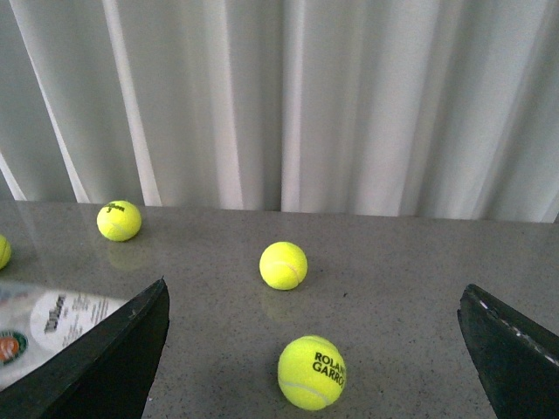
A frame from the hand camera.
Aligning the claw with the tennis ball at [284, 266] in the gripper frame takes 0.1 in left and 8.9 in down.
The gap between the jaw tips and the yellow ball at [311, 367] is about 10.0 in.
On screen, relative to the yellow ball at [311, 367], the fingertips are higher.
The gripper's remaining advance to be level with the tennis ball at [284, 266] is 11.5 in.
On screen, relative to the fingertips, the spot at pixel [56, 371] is lower.
